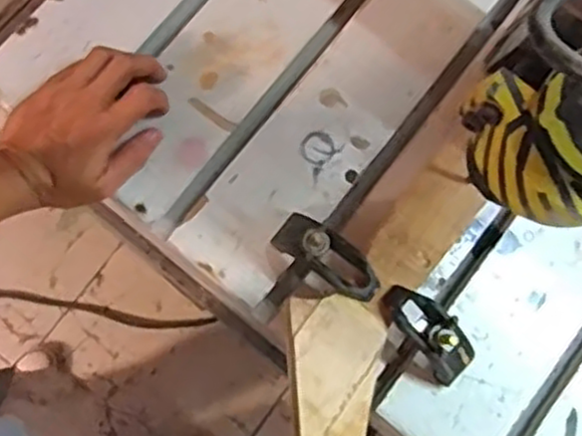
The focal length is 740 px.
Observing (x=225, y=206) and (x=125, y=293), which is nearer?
(x=225, y=206)

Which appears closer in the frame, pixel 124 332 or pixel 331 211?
pixel 331 211

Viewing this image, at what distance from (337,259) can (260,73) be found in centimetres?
16.6

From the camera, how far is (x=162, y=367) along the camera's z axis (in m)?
1.33

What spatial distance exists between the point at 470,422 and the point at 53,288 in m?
0.92

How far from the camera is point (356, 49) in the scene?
2.031 feet

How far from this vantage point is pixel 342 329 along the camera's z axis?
0.55m

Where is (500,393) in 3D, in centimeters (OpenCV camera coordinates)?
(15.7, 13.2, 59.8)

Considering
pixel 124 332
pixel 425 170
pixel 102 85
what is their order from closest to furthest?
1. pixel 102 85
2. pixel 425 170
3. pixel 124 332

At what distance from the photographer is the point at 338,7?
2.083 feet

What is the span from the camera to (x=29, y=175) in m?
0.53

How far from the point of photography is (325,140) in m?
0.61

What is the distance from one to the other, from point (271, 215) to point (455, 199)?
141mm

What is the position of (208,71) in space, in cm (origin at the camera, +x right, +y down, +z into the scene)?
(-6.8, -12.2, 60.3)

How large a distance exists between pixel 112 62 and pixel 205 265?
17.3 cm

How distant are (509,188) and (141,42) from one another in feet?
1.09

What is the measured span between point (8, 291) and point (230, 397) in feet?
1.45

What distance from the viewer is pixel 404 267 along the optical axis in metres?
0.57

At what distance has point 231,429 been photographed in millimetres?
1332

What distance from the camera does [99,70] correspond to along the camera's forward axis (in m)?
0.55

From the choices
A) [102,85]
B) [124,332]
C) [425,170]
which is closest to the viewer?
[102,85]

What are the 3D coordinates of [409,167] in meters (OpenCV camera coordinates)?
(0.095, -0.042, 0.616)

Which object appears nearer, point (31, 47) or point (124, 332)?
point (31, 47)
